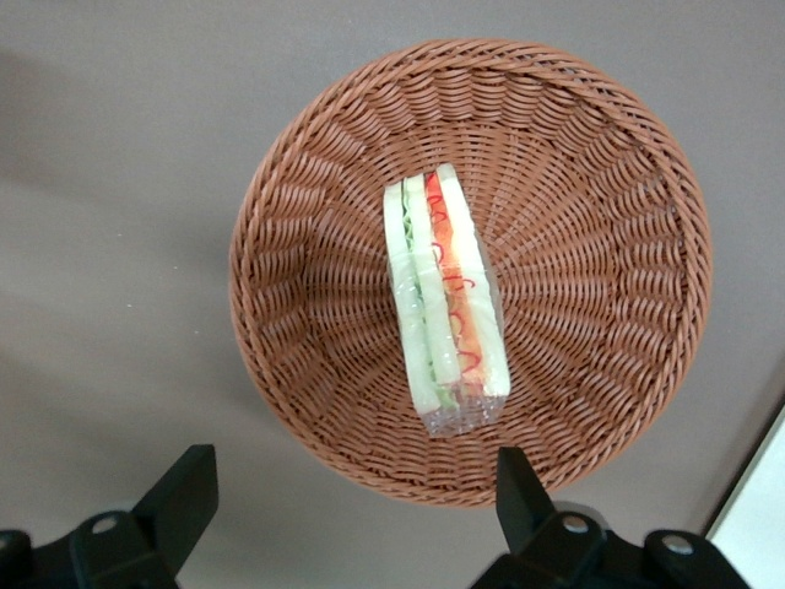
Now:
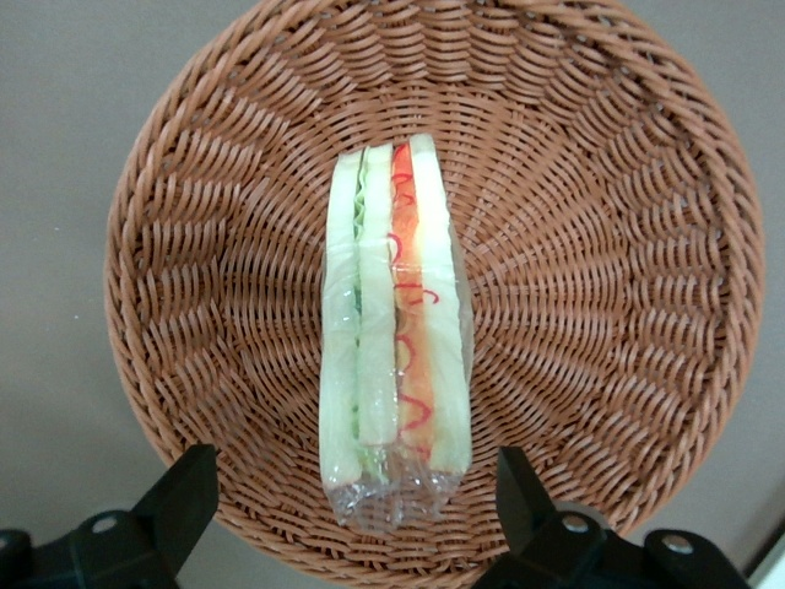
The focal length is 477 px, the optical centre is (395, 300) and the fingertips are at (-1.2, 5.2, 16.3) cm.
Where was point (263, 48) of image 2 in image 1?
[326, 122]
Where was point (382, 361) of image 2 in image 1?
[444, 330]
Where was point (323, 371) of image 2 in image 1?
[404, 342]
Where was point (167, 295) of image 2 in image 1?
[272, 306]
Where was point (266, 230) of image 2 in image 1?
[335, 248]
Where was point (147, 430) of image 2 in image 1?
[269, 405]
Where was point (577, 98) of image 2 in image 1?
[556, 122]
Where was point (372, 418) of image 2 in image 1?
[444, 366]
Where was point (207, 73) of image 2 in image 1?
[291, 145]
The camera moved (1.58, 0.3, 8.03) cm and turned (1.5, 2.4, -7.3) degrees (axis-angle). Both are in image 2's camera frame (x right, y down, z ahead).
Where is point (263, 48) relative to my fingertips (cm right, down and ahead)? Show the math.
Match in image 1: (326, 122)
Lens distortion: small
With the camera's turn undone = (326, 122) rotated by (-1.5, -2.4, 7.3) degrees = (329, 127)
Disparity in y = 127 - 48 = 79 px
Pixels from centre = 127 - 300 = -173 px
Depth = (focal length * move down - pixels from centre * move ahead) / disparity = (477 * 0.3 - (-173) * 8.03) / 79 = (143.1 - (-1389.19)) / 79 = 1532.29 / 79 = 19.4 cm
Right of the camera ≈ -5.4 cm
Down from the camera ≈ -10.4 cm
From the fingertips = (right, down, depth) - fingertips = (-5.4, -10.4, 19.4) - (-1.2, 5.2, 16.3) = (-4.2, -15.6, 3.1) cm
Would the fingertips close on that exact spot? no
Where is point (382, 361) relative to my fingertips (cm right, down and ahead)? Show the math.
Match in image 1: (444, 330)
Lens distortion: small
With the camera's turn undone = (444, 330) rotated by (-1.5, -2.4, 7.3) degrees = (419, 347)
Disparity in x = 419 - 382 = 37 px
Pixels from centre = 419 - 395 = 24 px
Depth = (focal length * move right - pixels from centre * move ahead) / disparity = (477 * 1.58 - 24 * 8.03) / 37 = (753.66 - 192.72) / 37 = 560.94 / 37 = 15.2 cm
Right of the camera = (x - centre x) * depth / focal length = (382 - 395) * 15.2 / 477 = -0.4 cm
Down from the camera = (y - centre y) * depth / focal length = (361 - 300) * 15.2 / 477 = 1.9 cm
From the fingertips = (right, down, depth) - fingertips = (-0.4, 1.9, 15.2) - (-1.2, 5.2, 16.3) = (0.8, -3.3, -1.1) cm
Would the fingertips close on that exact spot? no
